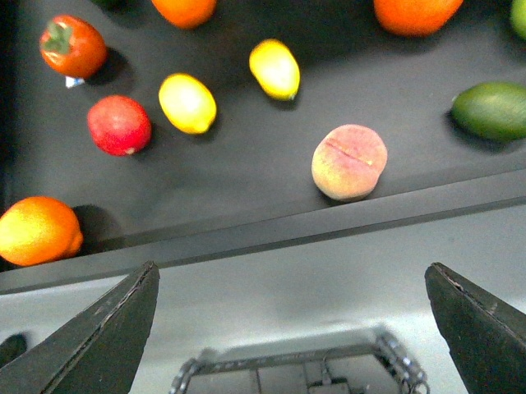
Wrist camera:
Sideways distance, fingertips to the green fruit at pixel 493,111, in m? Count left as positive.
Answer:
-0.226
Could you estimate how far the peach is from the fingertips of the gripper, in m?
Answer:
0.262
Would a 0.16 m advance of the TCP along its approach vector fall short of the green fruit at pixel 493,111? True or false?
Answer:
True
How much further along its pointing direction must the tool tip go to reach the level of the orange, in m?
Answer:
0.259
How far does the arm still need to advance before the fingertips are even with the lemon, in m?
Answer:
0.351
What distance along the pointing axis separates the jaws from the red fruit at pixel 119,125, in m?
Answer:
0.329
Align with the red fruit at pixel 119,125: left or right?
Answer:
left
